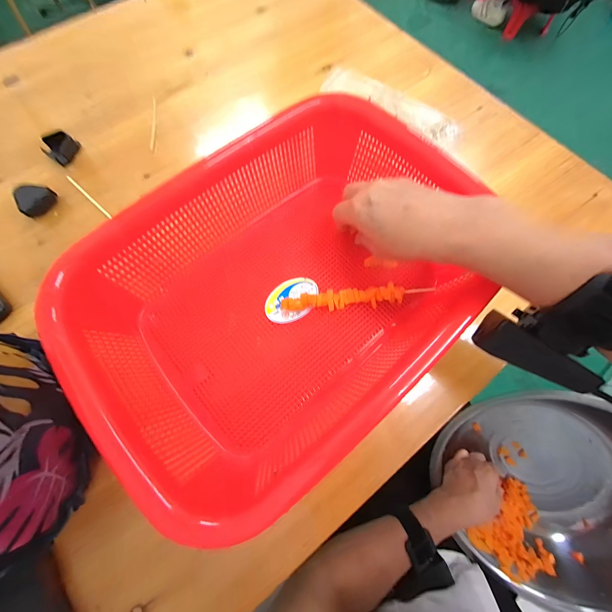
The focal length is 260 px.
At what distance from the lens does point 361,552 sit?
31.1 centimetres

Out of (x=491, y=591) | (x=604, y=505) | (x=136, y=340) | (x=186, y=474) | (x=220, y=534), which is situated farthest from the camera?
(x=604, y=505)

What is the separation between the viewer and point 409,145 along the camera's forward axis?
9.33 inches

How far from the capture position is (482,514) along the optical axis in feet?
1.130

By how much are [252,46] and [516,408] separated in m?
0.710

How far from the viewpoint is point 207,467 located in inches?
7.57

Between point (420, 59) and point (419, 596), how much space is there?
2.396ft

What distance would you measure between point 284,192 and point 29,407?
0.282 metres

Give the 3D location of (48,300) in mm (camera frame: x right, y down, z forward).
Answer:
(-183, -4, 184)

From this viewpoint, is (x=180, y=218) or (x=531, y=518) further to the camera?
(x=531, y=518)

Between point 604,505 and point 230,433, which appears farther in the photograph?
point 604,505

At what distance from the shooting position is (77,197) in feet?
1.022

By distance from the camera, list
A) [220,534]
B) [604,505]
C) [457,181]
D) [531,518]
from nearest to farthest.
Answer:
[220,534], [457,181], [604,505], [531,518]

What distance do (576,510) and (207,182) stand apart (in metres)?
0.681

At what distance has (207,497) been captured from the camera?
16.4 centimetres

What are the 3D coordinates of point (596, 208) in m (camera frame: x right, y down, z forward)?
(0.354, -0.118, 0.315)

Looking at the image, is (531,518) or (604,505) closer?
(604,505)

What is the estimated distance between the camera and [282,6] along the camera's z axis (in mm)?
422

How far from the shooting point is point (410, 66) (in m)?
0.381

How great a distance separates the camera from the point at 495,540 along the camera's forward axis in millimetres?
389

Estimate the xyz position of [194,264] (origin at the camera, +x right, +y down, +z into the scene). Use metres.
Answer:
(-0.120, -0.045, 0.279)

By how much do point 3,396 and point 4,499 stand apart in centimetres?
5.7

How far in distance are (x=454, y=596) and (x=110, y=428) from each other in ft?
1.418
